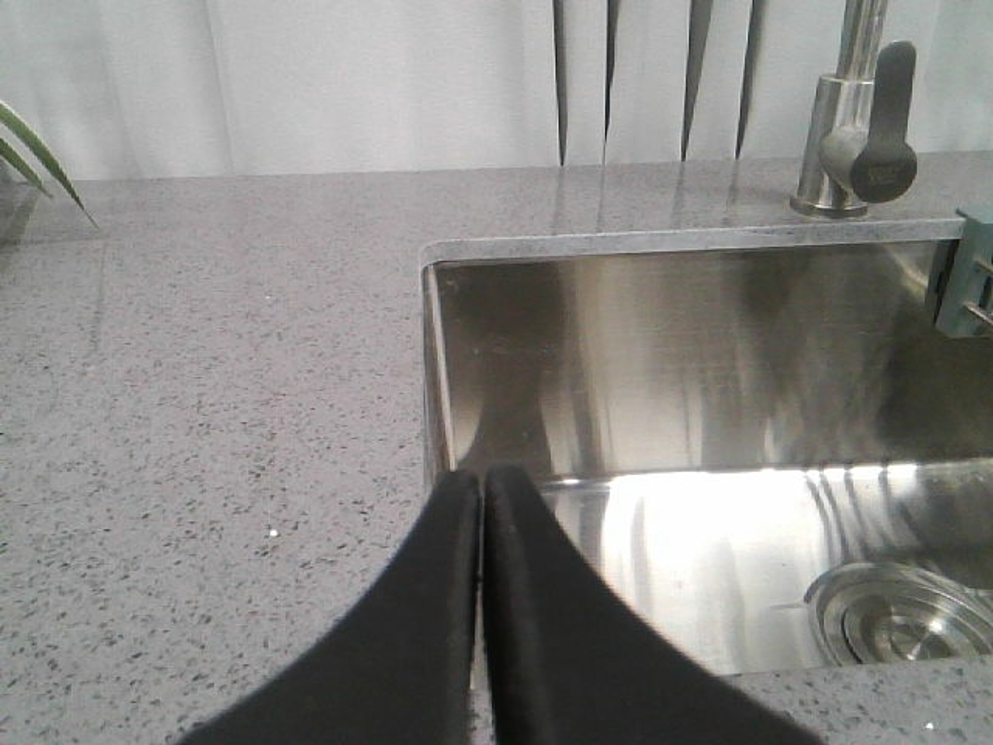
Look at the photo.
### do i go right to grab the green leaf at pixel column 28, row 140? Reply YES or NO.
NO

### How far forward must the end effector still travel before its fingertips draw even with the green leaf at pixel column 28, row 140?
36.8 cm

